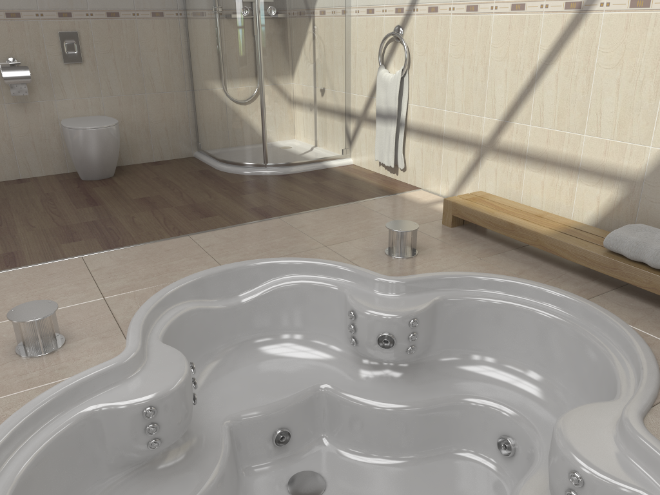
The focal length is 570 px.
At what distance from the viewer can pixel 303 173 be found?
3974 mm

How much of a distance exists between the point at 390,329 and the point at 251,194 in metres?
1.63

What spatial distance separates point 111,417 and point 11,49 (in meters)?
2.98

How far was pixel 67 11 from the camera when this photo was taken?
3.74 meters

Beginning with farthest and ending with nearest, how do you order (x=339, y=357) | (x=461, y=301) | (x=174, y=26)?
1. (x=174, y=26)
2. (x=339, y=357)
3. (x=461, y=301)

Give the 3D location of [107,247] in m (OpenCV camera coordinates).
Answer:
(-1.05, 0.00, 2.70)

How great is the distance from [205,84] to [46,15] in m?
1.07

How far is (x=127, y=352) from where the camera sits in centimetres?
181

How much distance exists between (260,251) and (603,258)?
4.73 ft

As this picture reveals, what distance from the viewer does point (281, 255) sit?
2.59 metres

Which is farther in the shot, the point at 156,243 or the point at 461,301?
the point at 156,243

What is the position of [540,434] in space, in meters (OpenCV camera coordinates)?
(0.75, 0.67, 2.04)

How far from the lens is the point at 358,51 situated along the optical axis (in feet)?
12.7

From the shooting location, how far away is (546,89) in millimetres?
2661

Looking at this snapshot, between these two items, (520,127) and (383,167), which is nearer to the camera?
(520,127)

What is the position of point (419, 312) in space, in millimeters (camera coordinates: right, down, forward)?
(343, 252, 2199)

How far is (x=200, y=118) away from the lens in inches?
168

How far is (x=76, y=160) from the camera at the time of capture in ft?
12.2

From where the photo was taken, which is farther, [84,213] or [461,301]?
[84,213]

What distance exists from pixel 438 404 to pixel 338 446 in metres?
0.45

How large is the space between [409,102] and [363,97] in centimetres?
50

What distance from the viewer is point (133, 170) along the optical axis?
4093 millimetres

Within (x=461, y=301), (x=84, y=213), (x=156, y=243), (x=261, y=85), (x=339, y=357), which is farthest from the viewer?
(x=261, y=85)
